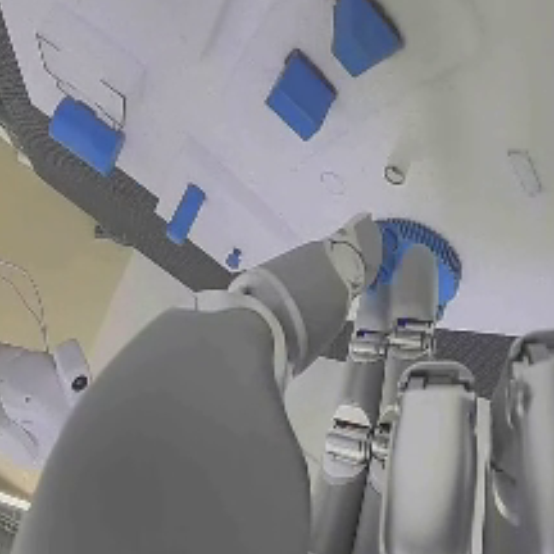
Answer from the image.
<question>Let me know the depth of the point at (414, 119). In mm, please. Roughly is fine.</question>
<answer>roughly 132 mm</answer>
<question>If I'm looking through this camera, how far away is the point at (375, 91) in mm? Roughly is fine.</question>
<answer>roughly 125 mm</answer>
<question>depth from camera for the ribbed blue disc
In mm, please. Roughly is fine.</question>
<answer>roughly 174 mm</answer>
